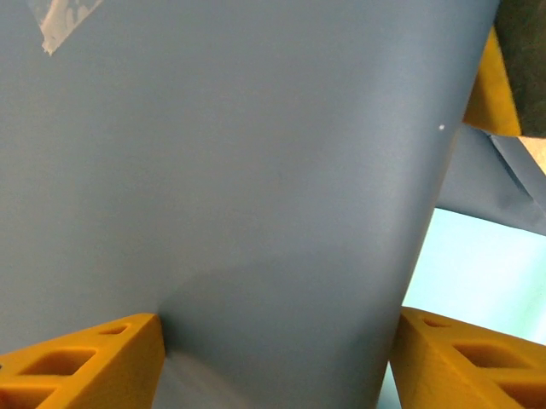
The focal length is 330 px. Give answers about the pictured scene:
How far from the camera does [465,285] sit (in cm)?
12.9

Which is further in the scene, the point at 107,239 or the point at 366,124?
the point at 107,239

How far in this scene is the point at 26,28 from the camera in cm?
9.7

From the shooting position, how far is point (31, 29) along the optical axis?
97 millimetres

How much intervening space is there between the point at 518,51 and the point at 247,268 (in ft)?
0.24

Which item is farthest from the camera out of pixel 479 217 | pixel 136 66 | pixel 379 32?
pixel 479 217

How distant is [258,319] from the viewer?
8.4cm

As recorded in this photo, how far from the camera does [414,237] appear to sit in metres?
0.07

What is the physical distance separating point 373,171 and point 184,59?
49mm

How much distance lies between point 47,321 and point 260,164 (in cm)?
9.1

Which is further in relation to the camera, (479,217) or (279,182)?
(479,217)

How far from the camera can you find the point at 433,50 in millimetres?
63

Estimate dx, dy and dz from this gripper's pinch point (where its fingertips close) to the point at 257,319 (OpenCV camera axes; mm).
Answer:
(-4, -4, -9)

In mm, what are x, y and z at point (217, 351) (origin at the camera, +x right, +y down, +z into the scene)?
(-14, 41, 90)

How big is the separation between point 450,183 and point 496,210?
1.9 cm

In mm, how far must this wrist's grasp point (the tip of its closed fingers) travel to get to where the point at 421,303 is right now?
75

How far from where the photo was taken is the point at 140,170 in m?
0.08

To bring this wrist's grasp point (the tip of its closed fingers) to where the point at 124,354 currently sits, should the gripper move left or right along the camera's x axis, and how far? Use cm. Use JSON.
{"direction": "left", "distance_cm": 3.2}

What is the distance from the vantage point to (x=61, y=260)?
99mm

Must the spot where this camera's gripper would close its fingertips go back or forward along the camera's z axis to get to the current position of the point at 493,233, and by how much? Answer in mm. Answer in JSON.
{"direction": "forward", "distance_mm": 28}

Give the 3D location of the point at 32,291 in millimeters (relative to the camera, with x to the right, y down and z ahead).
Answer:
(-76, 29, 106)

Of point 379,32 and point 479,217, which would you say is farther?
point 479,217

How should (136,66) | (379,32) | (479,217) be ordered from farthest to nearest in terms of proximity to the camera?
1. (479,217)
2. (136,66)
3. (379,32)

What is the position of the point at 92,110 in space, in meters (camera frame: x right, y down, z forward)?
(-0.049, -0.025, 0.091)

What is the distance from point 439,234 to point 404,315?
0.188ft

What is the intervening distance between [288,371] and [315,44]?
76 millimetres

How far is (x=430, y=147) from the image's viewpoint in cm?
6.6
